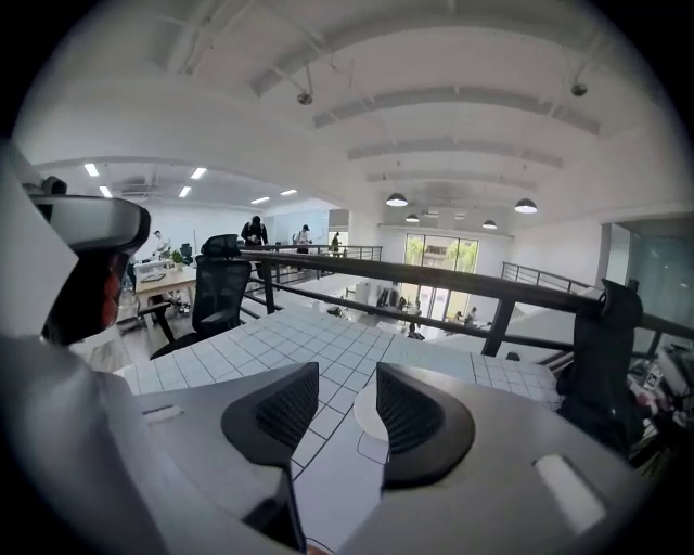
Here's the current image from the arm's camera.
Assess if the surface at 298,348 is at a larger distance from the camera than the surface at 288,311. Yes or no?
No
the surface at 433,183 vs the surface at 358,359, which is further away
The surface at 433,183, I'd say.
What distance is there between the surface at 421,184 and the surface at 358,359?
roughly 597 cm
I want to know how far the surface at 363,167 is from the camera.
Somewhere near 437 cm.
